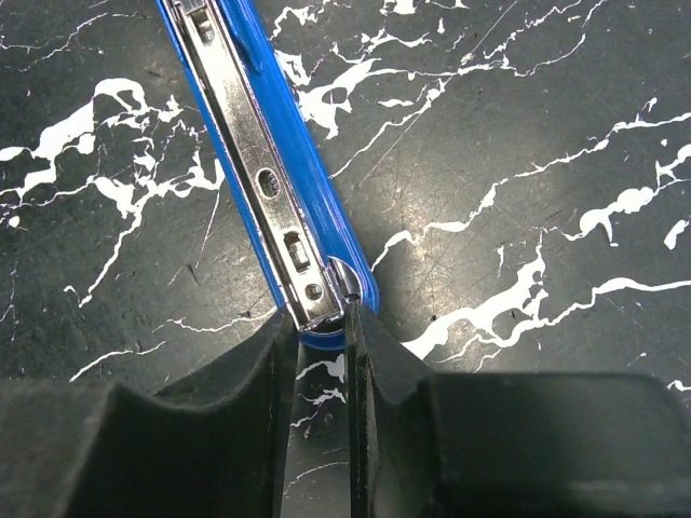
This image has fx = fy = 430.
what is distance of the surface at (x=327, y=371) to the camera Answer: Around 0.163 meters
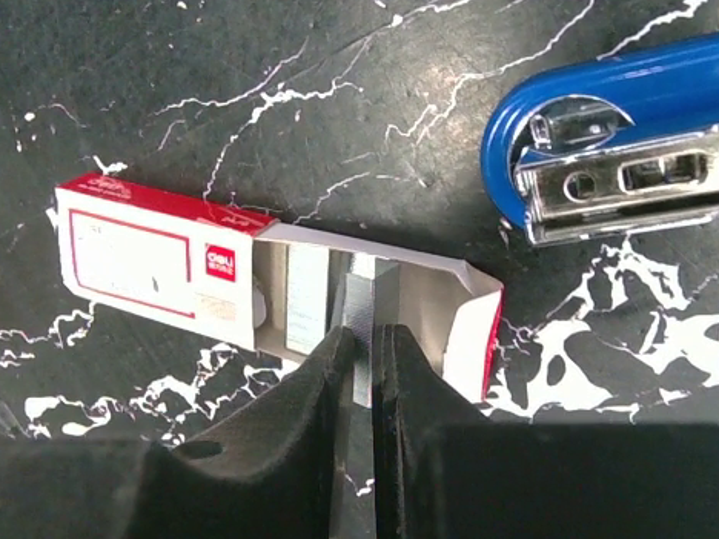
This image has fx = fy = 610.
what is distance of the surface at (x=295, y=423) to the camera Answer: Around 0.085 meters
